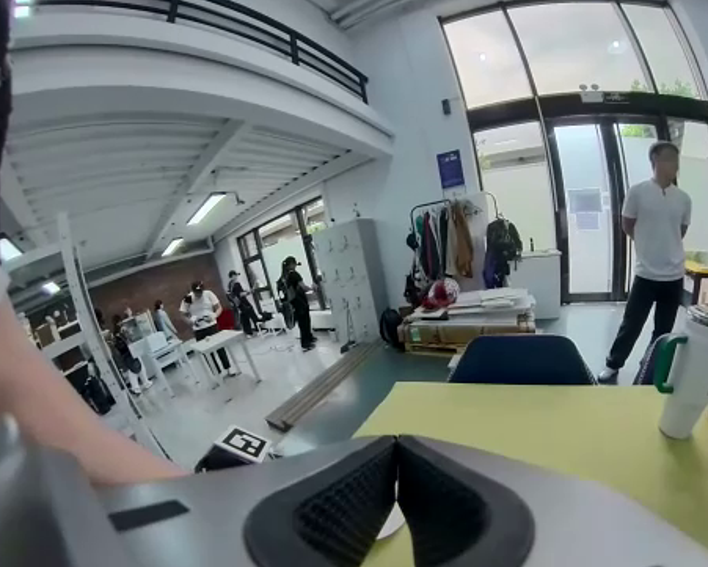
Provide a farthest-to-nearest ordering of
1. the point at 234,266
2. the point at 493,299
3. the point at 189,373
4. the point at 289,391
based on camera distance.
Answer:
the point at 234,266 → the point at 189,373 → the point at 289,391 → the point at 493,299

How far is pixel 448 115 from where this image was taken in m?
2.657

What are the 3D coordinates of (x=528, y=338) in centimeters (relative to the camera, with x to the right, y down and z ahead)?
(45.8, 13.5, 50.8)

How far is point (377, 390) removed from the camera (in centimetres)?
187.3

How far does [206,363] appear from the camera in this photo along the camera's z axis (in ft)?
12.136

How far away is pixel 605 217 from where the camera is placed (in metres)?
1.955

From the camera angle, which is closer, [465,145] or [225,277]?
[465,145]

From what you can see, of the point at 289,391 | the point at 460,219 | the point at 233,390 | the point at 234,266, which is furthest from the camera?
the point at 234,266

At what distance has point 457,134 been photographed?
2646mm

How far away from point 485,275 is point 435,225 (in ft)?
2.723

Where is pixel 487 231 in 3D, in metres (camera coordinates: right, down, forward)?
(1.442, -0.619, 2.365)

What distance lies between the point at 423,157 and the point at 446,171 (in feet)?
1.275

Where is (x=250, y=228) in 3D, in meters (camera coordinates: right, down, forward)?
(-2.402, -1.295, 5.498)

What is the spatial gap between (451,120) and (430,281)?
6.982 ft

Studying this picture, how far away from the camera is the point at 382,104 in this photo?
3.124m

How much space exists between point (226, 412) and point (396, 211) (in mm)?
3491

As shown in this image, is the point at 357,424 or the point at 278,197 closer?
the point at 357,424

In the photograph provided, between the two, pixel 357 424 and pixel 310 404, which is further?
pixel 310 404

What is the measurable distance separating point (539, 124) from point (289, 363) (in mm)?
4845

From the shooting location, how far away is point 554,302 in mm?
2135

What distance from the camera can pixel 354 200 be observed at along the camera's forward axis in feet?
12.351

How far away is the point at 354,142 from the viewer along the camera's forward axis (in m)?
2.637

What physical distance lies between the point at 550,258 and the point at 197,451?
4390 millimetres
